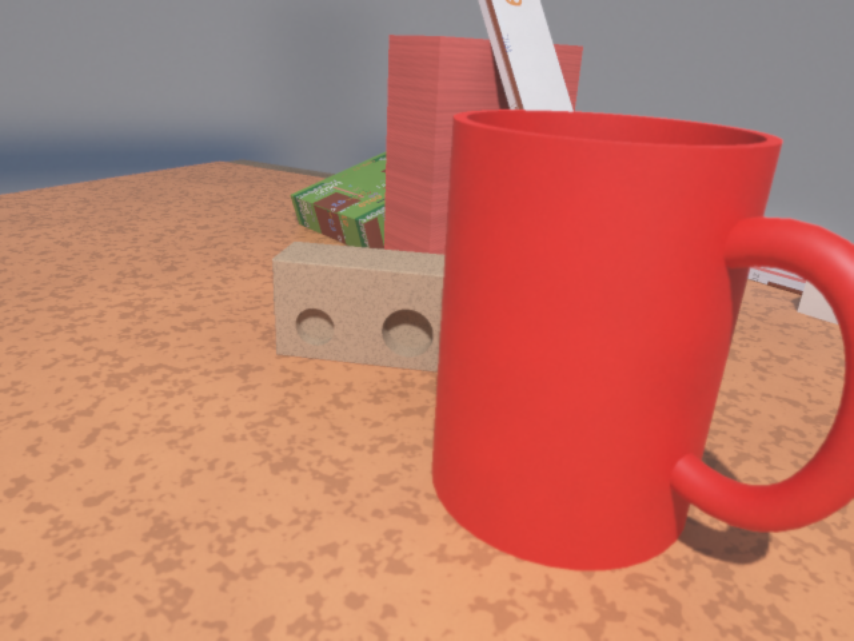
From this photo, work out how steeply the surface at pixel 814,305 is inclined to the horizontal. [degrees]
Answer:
Approximately 90°.
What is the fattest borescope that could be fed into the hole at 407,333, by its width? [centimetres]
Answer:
Approximately 2 cm.
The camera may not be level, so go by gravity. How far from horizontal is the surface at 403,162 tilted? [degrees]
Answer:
Approximately 90°.
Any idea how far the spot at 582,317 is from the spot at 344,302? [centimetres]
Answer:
Approximately 13 cm.
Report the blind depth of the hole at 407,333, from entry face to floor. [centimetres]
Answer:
Approximately 1 cm.
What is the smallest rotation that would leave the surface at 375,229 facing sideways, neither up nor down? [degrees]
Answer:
Approximately 0°.
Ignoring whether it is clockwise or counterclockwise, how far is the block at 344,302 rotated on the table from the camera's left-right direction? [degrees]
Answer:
Approximately 8°.
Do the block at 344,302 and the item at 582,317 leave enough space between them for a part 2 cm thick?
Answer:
Yes.
